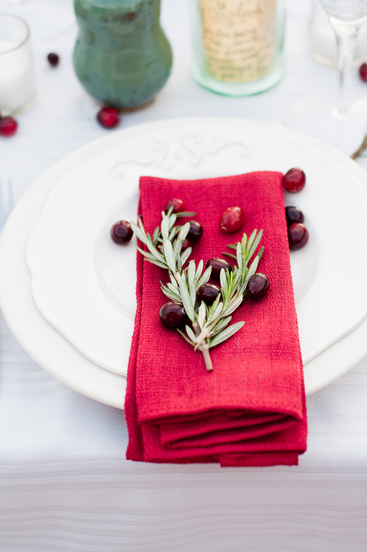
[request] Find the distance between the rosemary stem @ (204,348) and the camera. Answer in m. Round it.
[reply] approximately 0.49 meters
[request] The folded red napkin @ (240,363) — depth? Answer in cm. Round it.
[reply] approximately 49 centimeters
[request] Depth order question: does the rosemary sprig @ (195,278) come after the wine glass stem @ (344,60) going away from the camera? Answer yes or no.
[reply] no
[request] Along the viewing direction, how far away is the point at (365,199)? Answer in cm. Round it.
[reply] approximately 59 centimeters
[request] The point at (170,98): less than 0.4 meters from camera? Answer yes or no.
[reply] no
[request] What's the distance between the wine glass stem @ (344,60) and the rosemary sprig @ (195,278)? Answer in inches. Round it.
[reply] approximately 12 inches
